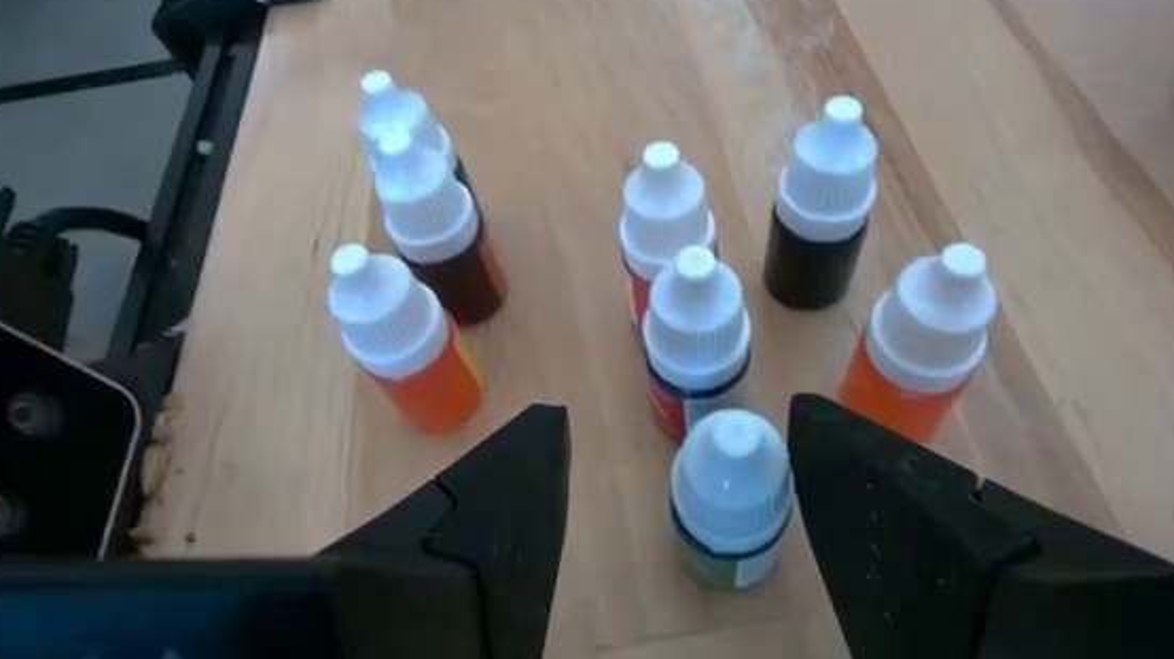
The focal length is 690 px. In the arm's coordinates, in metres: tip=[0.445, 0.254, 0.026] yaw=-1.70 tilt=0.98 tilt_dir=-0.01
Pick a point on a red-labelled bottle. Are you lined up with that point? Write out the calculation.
Red-labelled bottle: pixel (691, 344)
Spot straight below the gripper: (681, 418)
Offset right in the picture ≈ 0.003 m
Offset up in the picture ≈ 0.008 m
Picture right, in the arm's axes = (cos(yaw), sin(yaw)) = (cos(-1.70), sin(-1.70)) = (-0.129, -0.992)
Picture up, in the arm's axes = (-sin(yaw), cos(yaw)) = (0.992, -0.129)
Move = offset right * picture right + offset up * picture up = 0.003 * (-0.129, -0.992) + 0.008 * (0.992, -0.129) = (0.008, -0.004) m
New position = tip + move = (0.445, 0.254) + (0.008, -0.004) = (0.453, 0.250) m
Length of the move = sqrt(0.008^2 + (-0.004)^2) = 0.009 m
Lined up (within 0.02 m)? 0.009 < 0.02, so yes
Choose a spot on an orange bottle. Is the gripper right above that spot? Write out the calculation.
Orange bottle: pixel (395, 342)
Spot straight below the gripper: (681, 418)
Offset right in the picture ≈ -0.047 m
Offset up in the picture ≈ 0.014 m
Picture right, in the arm's axes = (cos(yaw), sin(yaw)) = (cos(-1.70), sin(-1.70)) = (-0.129, -0.992)
Picture up, in the arm's axes = (-sin(yaw), cos(yaw)) = (0.992, -0.129)
Move = offset right * picture right + offset up * picture up = -0.047 * (-0.129, -0.992) + 0.014 * (0.992, -0.129) = (0.020, 0.045) m
New position = tip + move = (0.445, 0.254) + (0.020, 0.045) = (0.465, 0.299) m
Length of the move = sqrt(0.020^2 + 0.045^2) = 0.049 m
Lined up (within 0.02 m)? 0.049 >= 0.02, so no
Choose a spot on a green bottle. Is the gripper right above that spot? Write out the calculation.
Green bottle: pixel (734, 499)
Spot straight below the gripper: (681, 418)
Offset right in the picture ≈ 0.007 m
Offset up in the picture ≈ -0.013 m
Picture right, in the arm's axes = (cos(yaw), sin(yaw)) = (cos(-1.70), sin(-1.70)) = (-0.129, -0.992)
Picture up, in the arm's axes = (-sin(yaw), cos(yaw)) = (0.992, -0.129)
Move = offset right * picture right + offset up * picture up = 0.007 * (-0.129, -0.992) + (-0.013) * (0.992, -0.129) = (-0.014, -0.005) m
New position = tip + move = (0.445, 0.254) + (-0.014, -0.005) = (0.431, 0.249) m
Length of the move = sqrt((-0.014)^2 + (-0.005)^2) = 0.015 m
Lined up (within 0.02 m)? 0.015 < 0.02, so yes
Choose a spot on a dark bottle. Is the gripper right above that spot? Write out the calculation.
Dark bottle: pixel (821, 204)
Spot straight below the gripper: (681, 418)
Offset right in the picture ≈ 0.027 m
Offset up in the picture ≈ 0.038 m
Picture right, in the arm's axes = (cos(yaw), sin(yaw)) = (cos(-1.70), sin(-1.70)) = (-0.129, -0.992)
Picture up, in the arm's axes = (-sin(yaw), cos(yaw)) = (0.992, -0.129)
Move = offset right * picture right + offset up * picture up = 0.027 * (-0.129, -0.992) + 0.038 * (0.992, -0.129) = (0.034, -0.032) m
New position = tip + move = (0.445, 0.254) + (0.034, -0.032) = (0.479, 0.222) m
Length of the move = sqrt(0.034^2 + (-0.032)^2) = 0.047 m
Lined up (within 0.02 m)? 0.047 >= 0.02, so no
